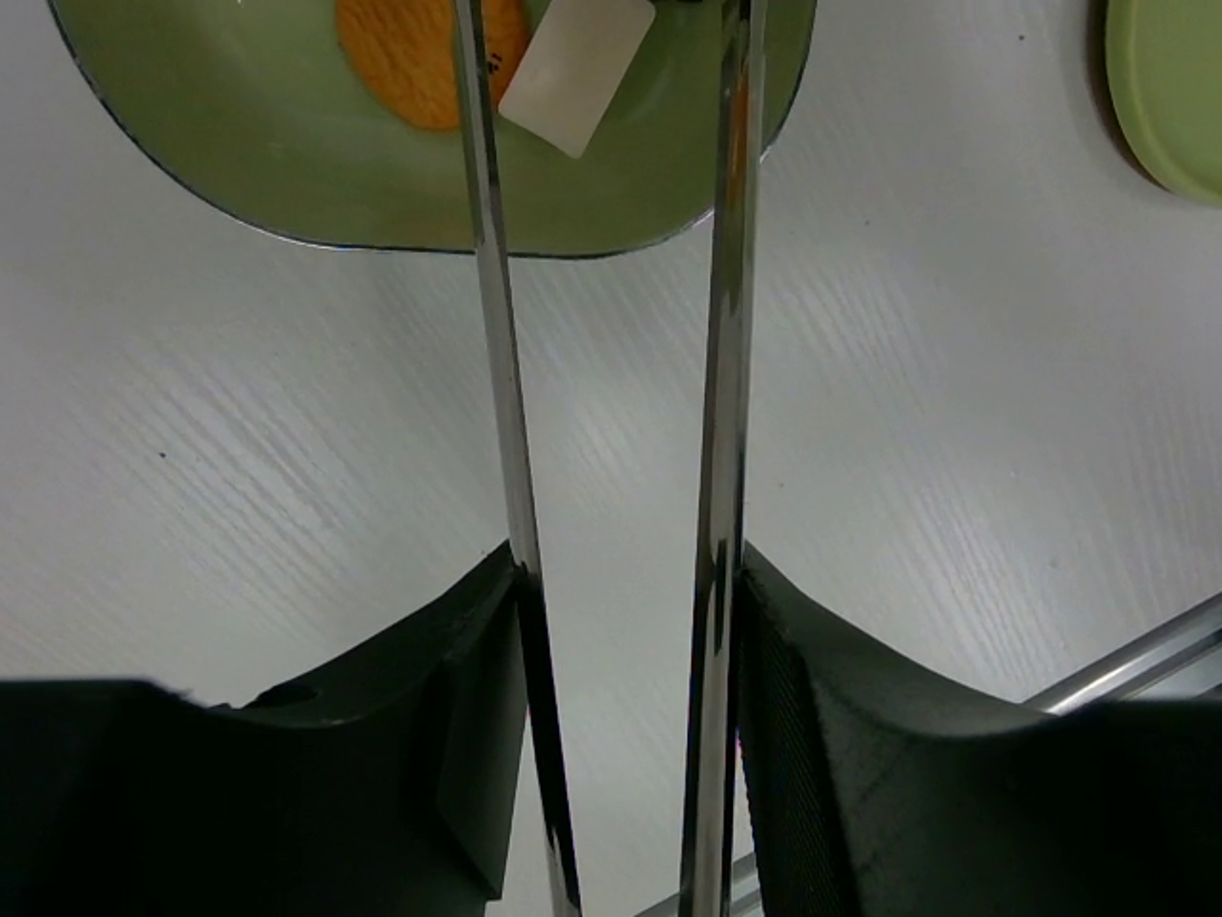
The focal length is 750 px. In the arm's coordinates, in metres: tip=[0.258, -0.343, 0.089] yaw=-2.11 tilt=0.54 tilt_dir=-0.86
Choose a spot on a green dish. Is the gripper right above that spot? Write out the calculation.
Green dish: at (239, 94)
Where the gripper would land: (581, 436)
Gap right in the image ≈ -0.075 m
Gap up in the image ≈ 0.088 m
Image right, in the arm's axes = (cos(yaw), sin(yaw)) = (cos(-2.11), sin(-2.11)) = (-0.513, -0.858)
Image up, in the arm's axes = (-sin(yaw), cos(yaw)) = (0.858, -0.513)
Move = gap right × image right + gap up × image up = -0.075 × (-0.513, -0.858) + 0.088 × (0.858, -0.513) = (0.114, 0.019) m
Target = tip + move = (0.258, -0.343) + (0.114, 0.019) = (0.372, -0.324) m
Length of the move = √(0.114² + 0.019²) = 0.116 m
Lined up (within 0.02 m)? 0.116 ≥ 0.02, so no
